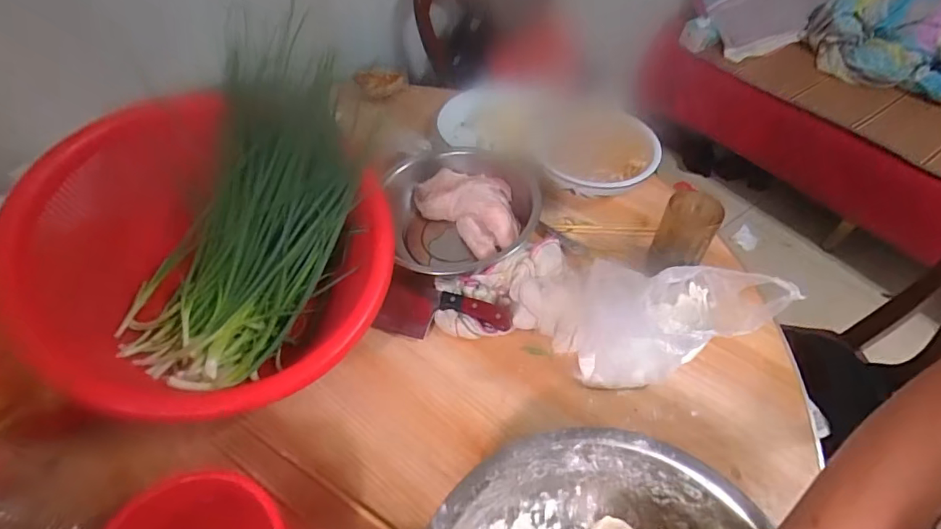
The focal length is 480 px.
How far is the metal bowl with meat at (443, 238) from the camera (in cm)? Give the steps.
Edges: (390, 209), (542, 209)
True size ≈ 25.2 cm
Apparent size = 542 − 390 = 152 px
Depth = focal length × true size ÷ apparent size = 480 × 25.2 ÷ 152 = 79.6 cm
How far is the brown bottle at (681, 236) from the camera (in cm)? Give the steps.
Edges: (687, 189), (652, 274)
True size ≈ 13.8 cm
Apparent size = √((687 − 652)² + (274 − 189)²) = 92 px
Depth = focal length × true size ÷ apparent size = 480 × 13.8 ÷ 92 = 72.0 cm
